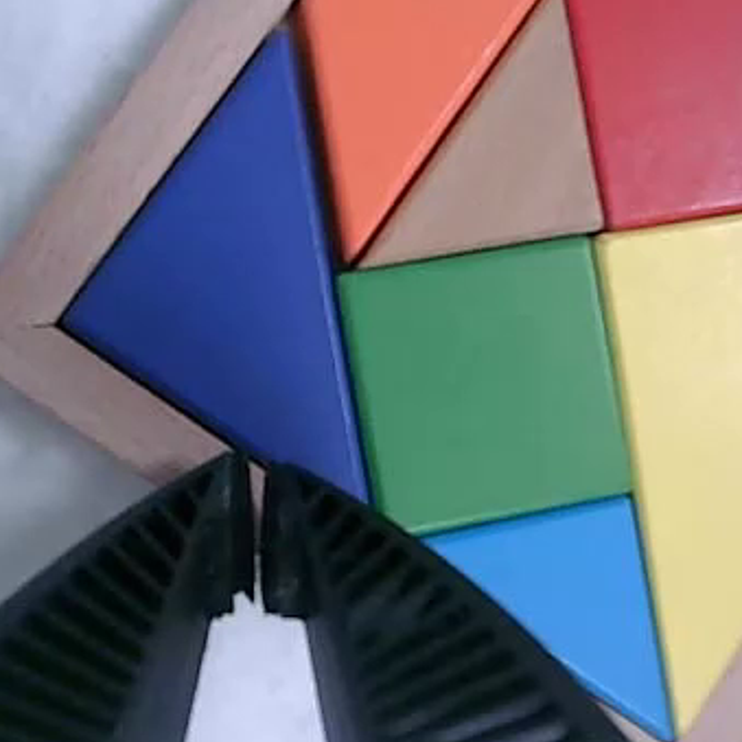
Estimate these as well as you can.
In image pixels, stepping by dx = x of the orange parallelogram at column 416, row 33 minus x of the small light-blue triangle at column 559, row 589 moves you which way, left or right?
left
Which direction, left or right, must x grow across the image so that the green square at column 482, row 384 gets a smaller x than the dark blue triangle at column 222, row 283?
left
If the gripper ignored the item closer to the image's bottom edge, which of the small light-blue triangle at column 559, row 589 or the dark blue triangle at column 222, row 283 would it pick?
the dark blue triangle
